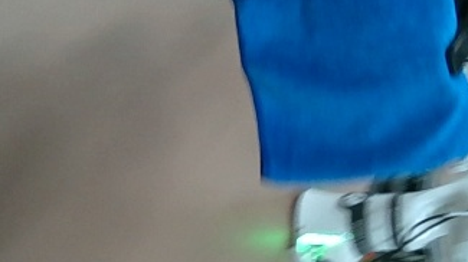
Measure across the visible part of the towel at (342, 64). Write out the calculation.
Real size ≈ 13.5 cm
Endpoints: (249, 85), (451, 40)
Size in the image = √((451 - 249)² + (85 - 40)²) = 207 px
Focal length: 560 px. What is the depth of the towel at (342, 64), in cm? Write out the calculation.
Distance = focal length × real size / size in the image = 560 × 13.5 / 207 = 36.5 cm
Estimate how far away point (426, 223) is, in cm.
101.0
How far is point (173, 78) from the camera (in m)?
0.795
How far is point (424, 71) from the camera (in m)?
0.365
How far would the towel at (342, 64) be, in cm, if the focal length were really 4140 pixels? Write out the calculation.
Distance = focal length × real size / size in the image = 4140 × 13.5 / 207 = 270.0 cm
